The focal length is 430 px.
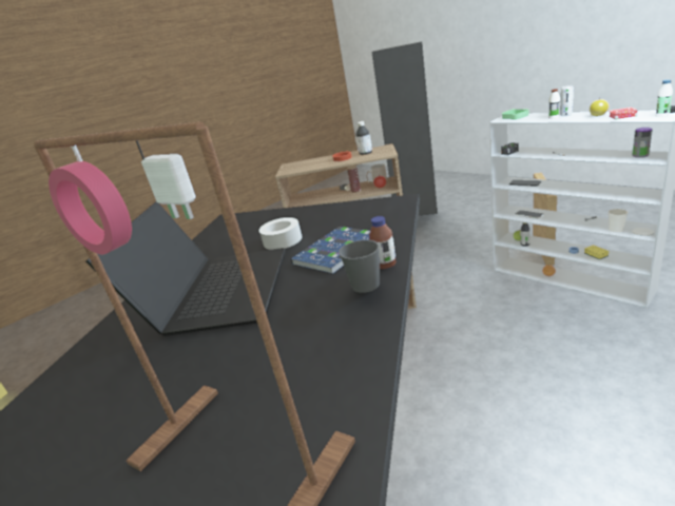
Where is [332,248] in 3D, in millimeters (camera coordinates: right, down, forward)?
(-13, -13, 1142)

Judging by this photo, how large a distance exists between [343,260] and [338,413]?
0.351m

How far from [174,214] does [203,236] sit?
1.055m

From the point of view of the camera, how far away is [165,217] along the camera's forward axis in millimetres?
1158

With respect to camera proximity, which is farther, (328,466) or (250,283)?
(328,466)

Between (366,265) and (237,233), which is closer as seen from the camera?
(237,233)

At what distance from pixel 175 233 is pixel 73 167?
2.402 ft

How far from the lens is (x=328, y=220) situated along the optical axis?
4.479ft

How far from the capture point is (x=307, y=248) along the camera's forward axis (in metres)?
1.172

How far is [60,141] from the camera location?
46.0cm

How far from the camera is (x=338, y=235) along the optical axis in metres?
1.209

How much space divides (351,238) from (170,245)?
0.473 meters

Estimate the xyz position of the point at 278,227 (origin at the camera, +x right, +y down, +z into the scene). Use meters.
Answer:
(-0.177, -0.078, 1.312)

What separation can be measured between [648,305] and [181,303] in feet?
7.230

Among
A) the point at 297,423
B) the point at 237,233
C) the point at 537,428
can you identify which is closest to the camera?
the point at 237,233

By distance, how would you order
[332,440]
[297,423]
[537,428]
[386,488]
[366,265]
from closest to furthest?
[297,423], [386,488], [332,440], [366,265], [537,428]

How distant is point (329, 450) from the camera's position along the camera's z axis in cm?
58.5

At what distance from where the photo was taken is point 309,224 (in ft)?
4.499

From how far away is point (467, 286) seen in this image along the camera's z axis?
8.505ft

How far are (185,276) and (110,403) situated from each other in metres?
0.390

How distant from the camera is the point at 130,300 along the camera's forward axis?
0.902 metres

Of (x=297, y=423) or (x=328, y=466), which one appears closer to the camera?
(x=297, y=423)

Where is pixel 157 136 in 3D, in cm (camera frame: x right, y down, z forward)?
(-15.7, -10.2, 37.9)
